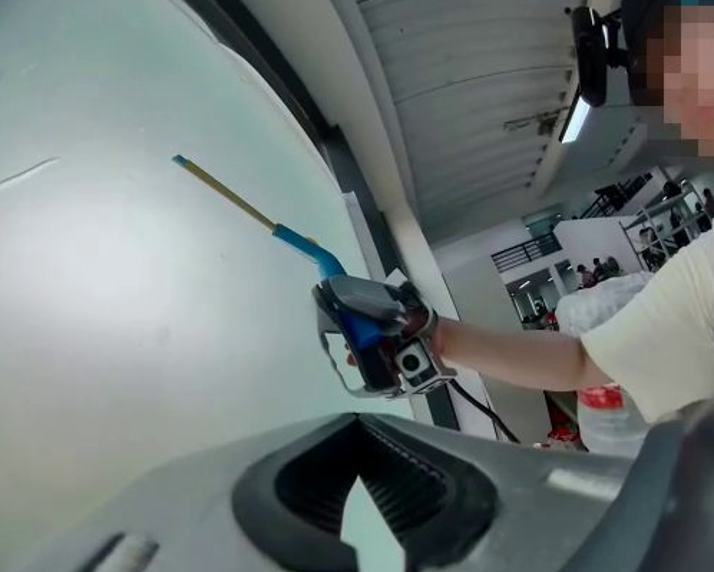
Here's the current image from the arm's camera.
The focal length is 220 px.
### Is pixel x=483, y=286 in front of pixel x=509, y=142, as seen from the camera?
Yes.

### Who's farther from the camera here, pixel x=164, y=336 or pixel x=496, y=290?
pixel x=496, y=290

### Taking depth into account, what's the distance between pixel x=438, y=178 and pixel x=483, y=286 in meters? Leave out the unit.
1.26

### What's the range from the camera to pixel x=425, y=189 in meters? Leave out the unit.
2.19

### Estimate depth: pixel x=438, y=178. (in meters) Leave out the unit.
2.06

